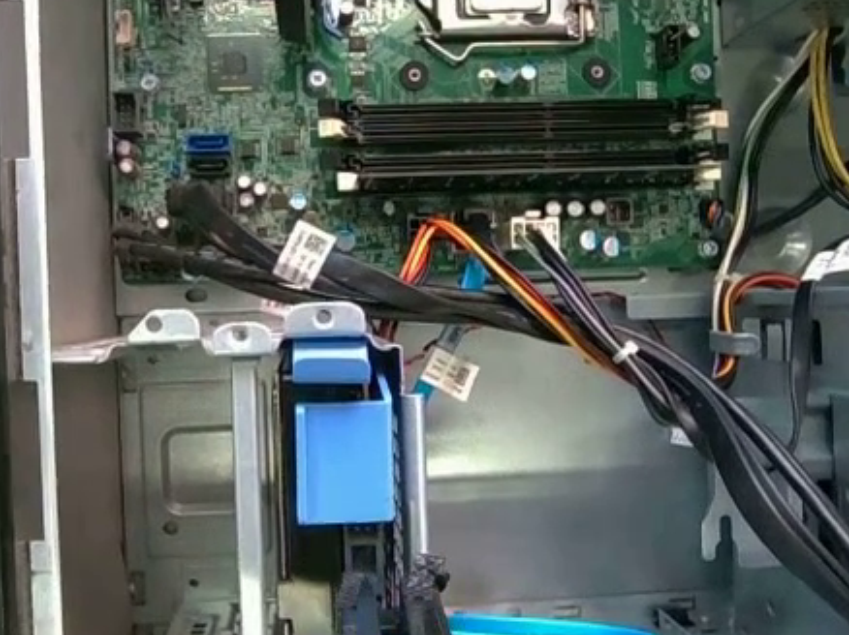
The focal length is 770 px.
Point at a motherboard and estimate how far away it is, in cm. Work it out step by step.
Position in the image: (377, 33)
Opposite edges: (113, 55), (712, 55)
Apparent size = 712 - 113 = 599 px
Real size ≈ 24.3 cm
Distance from the camera = focal length * real size / apparent size = 770 * 24.3 / 599 = 31.2 cm
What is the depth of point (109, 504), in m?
0.288
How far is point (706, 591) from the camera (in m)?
0.329
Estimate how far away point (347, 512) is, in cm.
16.5
